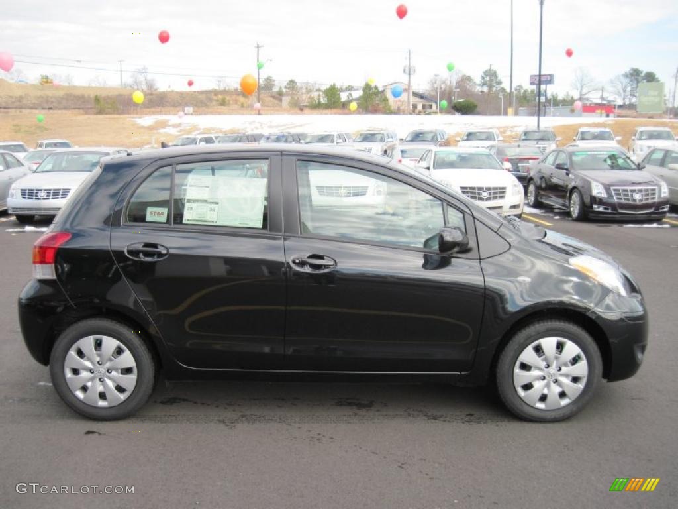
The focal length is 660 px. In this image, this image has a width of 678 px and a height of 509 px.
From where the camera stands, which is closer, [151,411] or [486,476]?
[486,476]

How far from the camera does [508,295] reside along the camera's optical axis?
13.2 feet

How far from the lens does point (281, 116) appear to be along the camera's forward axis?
219 ft

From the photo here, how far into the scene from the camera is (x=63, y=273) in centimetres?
409

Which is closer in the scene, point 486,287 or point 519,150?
point 486,287

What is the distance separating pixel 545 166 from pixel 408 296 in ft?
44.1

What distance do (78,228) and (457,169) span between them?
1103 centimetres

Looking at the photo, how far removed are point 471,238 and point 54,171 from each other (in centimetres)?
1269

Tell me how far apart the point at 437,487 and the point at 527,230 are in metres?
1.93

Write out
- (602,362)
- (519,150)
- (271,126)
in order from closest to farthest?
(602,362) < (519,150) < (271,126)

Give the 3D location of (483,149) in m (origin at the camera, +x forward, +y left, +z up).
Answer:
(15.39, -3.38, 2.46)

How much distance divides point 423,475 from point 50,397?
2.68 metres

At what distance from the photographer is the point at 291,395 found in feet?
15.2

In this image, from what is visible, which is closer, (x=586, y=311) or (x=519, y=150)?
(x=586, y=311)

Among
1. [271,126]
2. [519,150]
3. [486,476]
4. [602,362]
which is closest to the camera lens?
[486,476]

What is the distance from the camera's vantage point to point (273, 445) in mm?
3869

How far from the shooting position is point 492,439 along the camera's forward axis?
3.95 meters

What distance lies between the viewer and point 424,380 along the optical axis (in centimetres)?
417

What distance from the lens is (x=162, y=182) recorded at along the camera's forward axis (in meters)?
4.20

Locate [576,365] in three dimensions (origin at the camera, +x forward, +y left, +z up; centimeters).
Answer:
(408, -147, -69)

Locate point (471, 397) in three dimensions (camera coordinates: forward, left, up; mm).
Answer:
(4598, -928, -997)

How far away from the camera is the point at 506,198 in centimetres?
1302

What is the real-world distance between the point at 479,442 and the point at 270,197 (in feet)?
6.40
